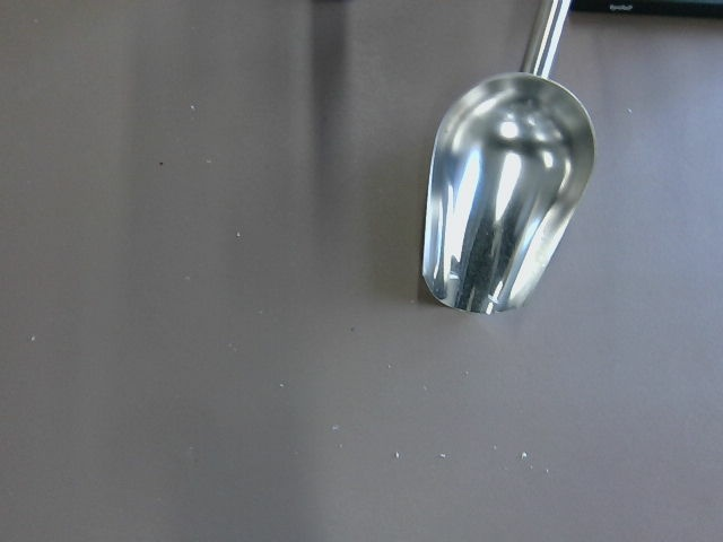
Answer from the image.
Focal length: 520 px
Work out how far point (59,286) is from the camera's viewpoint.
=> About 33 centimetres.
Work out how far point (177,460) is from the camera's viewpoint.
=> About 32 centimetres.
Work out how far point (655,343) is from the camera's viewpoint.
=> About 34 centimetres.
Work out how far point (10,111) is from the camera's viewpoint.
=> About 34 centimetres.
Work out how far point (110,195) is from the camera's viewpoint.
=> About 34 centimetres.
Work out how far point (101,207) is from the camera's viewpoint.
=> About 34 centimetres.
